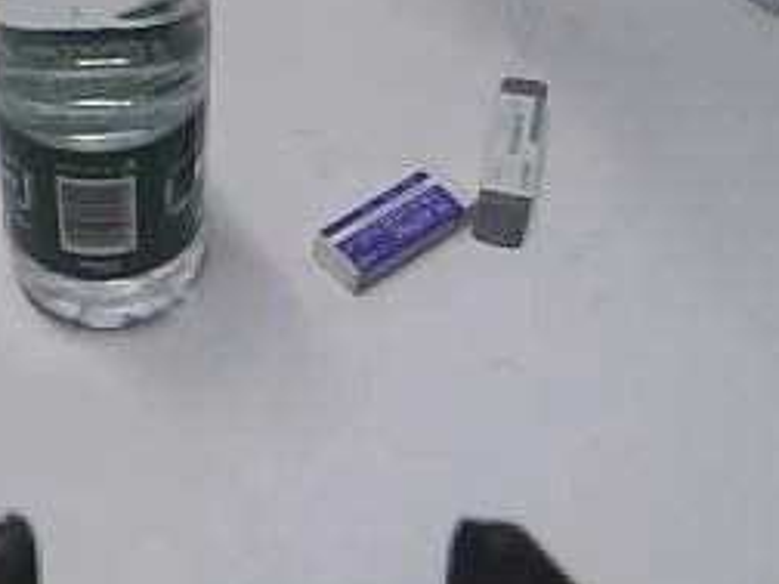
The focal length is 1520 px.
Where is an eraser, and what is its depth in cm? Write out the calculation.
Pixel: (406, 217)
Edge pixels: (370, 198), (409, 261)
Span in the image = √((409 − 370)² + (261 − 198)²) = 74 px
Real span ≈ 2.3 cm
Depth = focal length × real span / span in the image = 1520 × 2.3 / 74 = 47.2 cm
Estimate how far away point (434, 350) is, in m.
0.438
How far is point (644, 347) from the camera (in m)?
0.440
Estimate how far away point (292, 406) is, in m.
0.425
